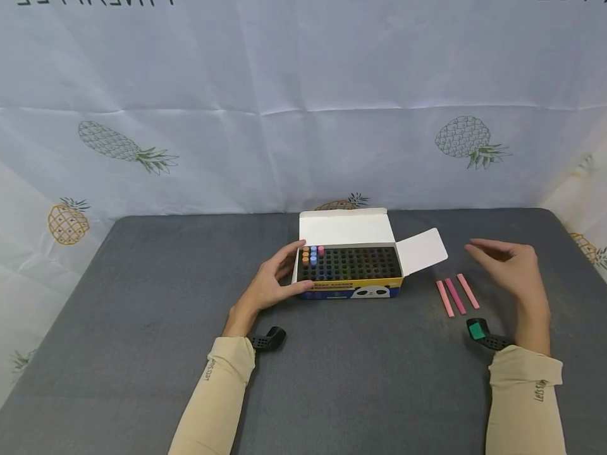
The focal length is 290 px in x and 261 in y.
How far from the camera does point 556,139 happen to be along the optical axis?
48.9 centimetres

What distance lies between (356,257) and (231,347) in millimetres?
257

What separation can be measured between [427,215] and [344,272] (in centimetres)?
30.7

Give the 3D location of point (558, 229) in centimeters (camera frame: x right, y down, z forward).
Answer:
(54.8, 0.5, 59.7)

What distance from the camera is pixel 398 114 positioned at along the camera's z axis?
0.47 meters

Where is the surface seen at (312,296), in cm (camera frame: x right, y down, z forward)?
(1.7, 13.6, 51.7)

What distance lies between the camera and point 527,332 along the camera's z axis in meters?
0.37

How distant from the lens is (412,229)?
0.64 metres

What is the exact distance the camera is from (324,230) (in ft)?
1.78

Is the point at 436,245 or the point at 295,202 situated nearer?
the point at 436,245

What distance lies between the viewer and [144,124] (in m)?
0.50

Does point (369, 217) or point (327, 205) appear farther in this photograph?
point (327, 205)

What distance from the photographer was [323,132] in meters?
0.50

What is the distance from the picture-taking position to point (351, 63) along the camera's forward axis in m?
0.40

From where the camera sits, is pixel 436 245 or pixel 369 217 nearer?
pixel 436 245

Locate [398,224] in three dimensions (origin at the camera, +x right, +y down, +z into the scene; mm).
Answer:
(218, -9, 657)

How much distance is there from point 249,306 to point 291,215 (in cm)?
26.5

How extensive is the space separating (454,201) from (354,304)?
0.35 m

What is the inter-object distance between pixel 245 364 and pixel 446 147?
0.52 meters

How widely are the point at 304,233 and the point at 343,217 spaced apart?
0.09 metres

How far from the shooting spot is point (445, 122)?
0.48 meters

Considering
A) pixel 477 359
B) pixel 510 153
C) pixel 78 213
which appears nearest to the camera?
pixel 477 359

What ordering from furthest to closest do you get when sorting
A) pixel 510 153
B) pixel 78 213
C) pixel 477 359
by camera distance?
pixel 78 213 → pixel 510 153 → pixel 477 359
